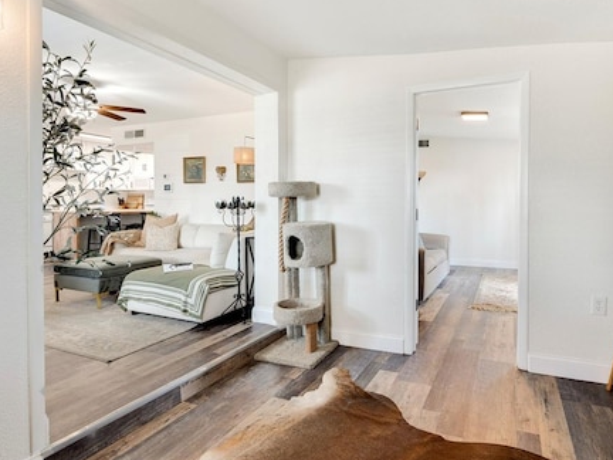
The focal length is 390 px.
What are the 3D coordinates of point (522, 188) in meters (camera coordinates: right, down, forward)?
(1.57, -0.30, 2.67)

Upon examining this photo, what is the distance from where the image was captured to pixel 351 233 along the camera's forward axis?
3214 millimetres

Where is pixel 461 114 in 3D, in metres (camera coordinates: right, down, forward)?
(1.90, -1.41, 4.51)

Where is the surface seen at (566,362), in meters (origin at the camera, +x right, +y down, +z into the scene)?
(1.79, 0.91, 2.58)

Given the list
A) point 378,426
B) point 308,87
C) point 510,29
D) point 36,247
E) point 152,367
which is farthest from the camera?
point 308,87

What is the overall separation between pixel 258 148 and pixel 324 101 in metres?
0.70

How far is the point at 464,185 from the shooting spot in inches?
262

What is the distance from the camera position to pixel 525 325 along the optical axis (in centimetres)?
268

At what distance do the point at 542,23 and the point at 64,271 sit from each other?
4778mm

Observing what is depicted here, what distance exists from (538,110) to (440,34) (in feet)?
2.84

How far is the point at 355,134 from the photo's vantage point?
3.12 meters

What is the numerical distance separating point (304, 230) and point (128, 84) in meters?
2.77

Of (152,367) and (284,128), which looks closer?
(152,367)

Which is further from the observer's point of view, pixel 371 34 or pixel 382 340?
pixel 382 340

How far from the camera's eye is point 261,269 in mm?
3528

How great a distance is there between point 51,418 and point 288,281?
1.69m

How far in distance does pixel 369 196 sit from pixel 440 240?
2847 millimetres

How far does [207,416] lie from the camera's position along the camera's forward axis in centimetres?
230

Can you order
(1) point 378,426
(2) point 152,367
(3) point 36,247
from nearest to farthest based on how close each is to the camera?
1. (1) point 378,426
2. (3) point 36,247
3. (2) point 152,367

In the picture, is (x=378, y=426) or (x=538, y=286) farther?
(x=538, y=286)

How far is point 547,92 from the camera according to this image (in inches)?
98.7

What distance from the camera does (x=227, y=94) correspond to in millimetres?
4663

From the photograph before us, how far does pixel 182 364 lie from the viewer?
2.75 metres
